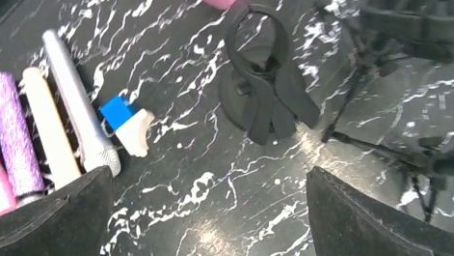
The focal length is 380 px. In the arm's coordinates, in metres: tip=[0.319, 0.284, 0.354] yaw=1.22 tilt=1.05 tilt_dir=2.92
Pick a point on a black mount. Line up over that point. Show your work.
Black mount: pixel (442, 6)
Going straight down, the gripper lands at: (268, 185)
Offset right in the picture ≈ 0.104 m
Offset up in the picture ≈ 0.079 m
Picture right, in the arm's axes = (cos(yaw), sin(yaw)) = (cos(1.22), sin(1.22)) = (0.344, 0.939)
Picture up, in the arm's axes = (-sin(yaw), cos(yaw)) = (-0.939, 0.344)
Move = offset right * picture right + offset up * picture up = 0.104 * (0.344, 0.939) + 0.079 * (-0.939, 0.344) = (-0.038, 0.125) m
New position = tip + move = (0.319, 0.284) + (-0.038, 0.125) = (0.281, 0.409) m
Distance to move = sqrt((-0.038)^2 + 0.125^2) = 0.131 m
Lined up to begin with (within 0.02 m)? 0.131 >= 0.02, so no
